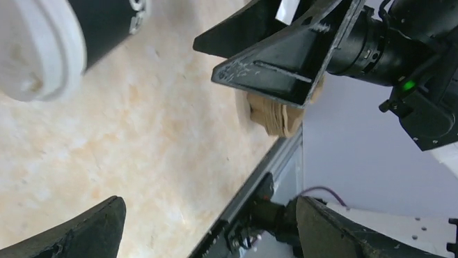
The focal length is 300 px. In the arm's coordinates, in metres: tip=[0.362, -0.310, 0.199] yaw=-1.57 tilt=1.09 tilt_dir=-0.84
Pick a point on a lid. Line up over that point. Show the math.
Lid: at (19, 33)
Where the gripper would land: (32, 157)
Gap right in the picture: about -0.032 m
Gap up in the picture: about 0.085 m
Picture right, in the arm's axes = (cos(yaw), sin(yaw)) = (cos(-1.57), sin(-1.57)) = (0.001, -1.000)
Picture up, in the arm's axes = (-sin(yaw), cos(yaw)) = (1.000, 0.001)
Move = gap right * picture right + gap up * picture up = -0.032 * (0.001, -1.000) + 0.085 * (1.000, 0.001) = (0.085, 0.032) m
Target = tip + move = (0.362, -0.310) + (0.085, 0.032) = (0.447, -0.278) m
Length of the move = sqrt(0.085^2 + 0.032^2) = 0.091 m
Lined up already (within 0.02 m)? 0.091 >= 0.02, so no
